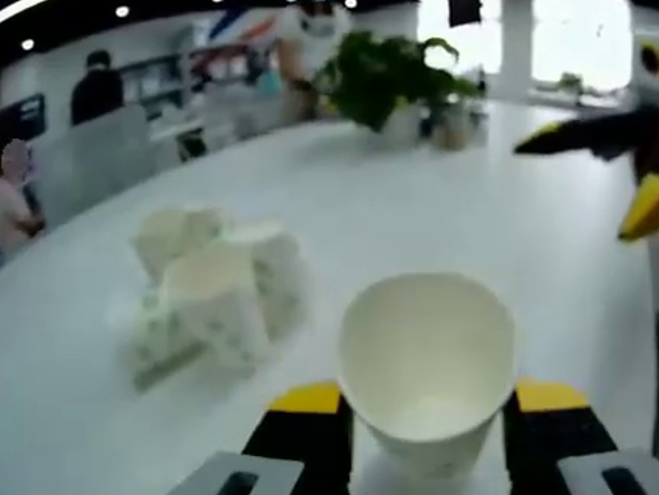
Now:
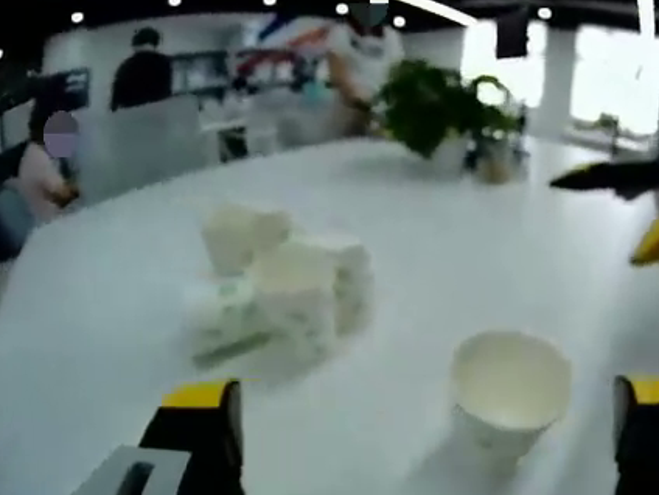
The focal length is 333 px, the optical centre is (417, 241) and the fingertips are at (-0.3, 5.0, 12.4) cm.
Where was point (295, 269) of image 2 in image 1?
[211, 269]
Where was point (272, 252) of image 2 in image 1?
[196, 254]
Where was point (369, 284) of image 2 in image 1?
[300, 274]
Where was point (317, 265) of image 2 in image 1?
[234, 261]
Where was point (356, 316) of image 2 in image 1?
[290, 313]
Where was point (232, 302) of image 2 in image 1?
[156, 316]
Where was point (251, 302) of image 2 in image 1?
[172, 314]
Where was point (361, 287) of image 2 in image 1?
[289, 279]
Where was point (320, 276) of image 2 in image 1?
[237, 273]
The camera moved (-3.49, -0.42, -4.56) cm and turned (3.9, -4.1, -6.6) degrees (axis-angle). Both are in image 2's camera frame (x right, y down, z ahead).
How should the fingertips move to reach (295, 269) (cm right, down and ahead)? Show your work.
Match in image 1: (211, 269)
Lens distortion: too large to triangulate
Estimated depth ≈ 25.3 cm
Right of the camera ≈ -9.7 cm
Down from the camera ≈ 2.2 cm
Offset = (right, down, depth) - fingertips = (-9.7, 2.2, 25.3) - (-0.3, 5.0, 12.4) = (-9.4, -2.8, 12.9) cm
Is that point where the fingertips would close? no
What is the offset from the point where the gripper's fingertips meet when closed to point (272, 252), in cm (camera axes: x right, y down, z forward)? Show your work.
Match in image 1: (196, 254)
Lens distortion: too large to triangulate
Estimated depth ≈ 26.8 cm
Right of the camera ≈ -12.5 cm
Down from the camera ≈ 1.0 cm
Offset = (right, down, depth) - fingertips = (-12.5, 1.0, 26.8) - (-0.3, 5.0, 12.4) = (-12.2, -4.0, 14.4) cm
Is that point where the fingertips would close? no
